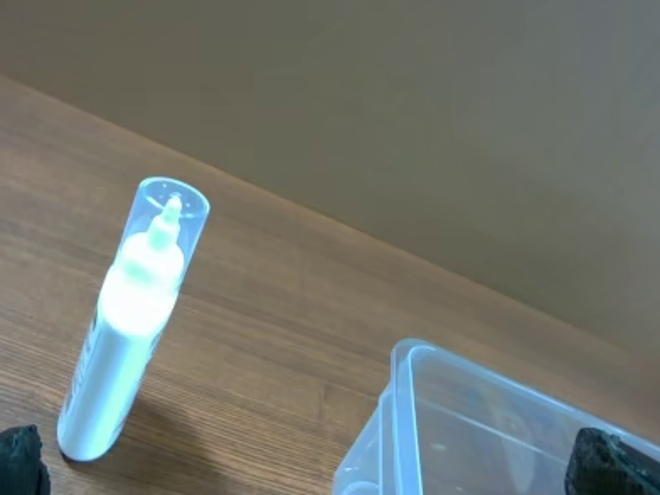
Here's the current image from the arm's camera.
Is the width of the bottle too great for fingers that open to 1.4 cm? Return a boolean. True
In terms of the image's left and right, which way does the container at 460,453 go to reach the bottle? Left
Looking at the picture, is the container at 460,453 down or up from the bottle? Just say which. Down
